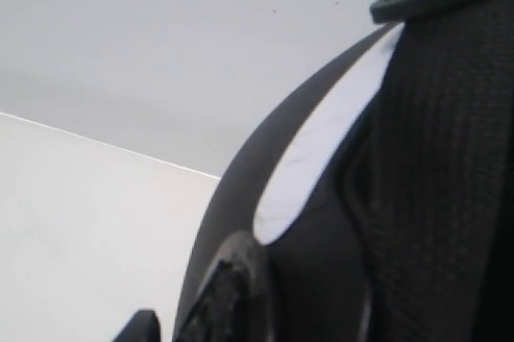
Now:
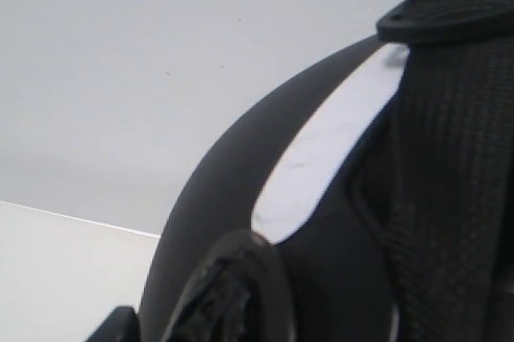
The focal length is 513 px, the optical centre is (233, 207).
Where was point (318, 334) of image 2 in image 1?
on the gripper
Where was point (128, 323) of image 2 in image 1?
on the gripper
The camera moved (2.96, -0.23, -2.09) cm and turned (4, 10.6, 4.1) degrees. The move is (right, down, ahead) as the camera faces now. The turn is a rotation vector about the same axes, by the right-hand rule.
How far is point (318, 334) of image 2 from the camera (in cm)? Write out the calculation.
In image 1: it moves with the camera, so can't triangulate
Depth ≈ 7.6 cm
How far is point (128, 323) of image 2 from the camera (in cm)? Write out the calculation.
In image 1: it moves with the camera, so can't triangulate
Depth ≈ 10.3 cm
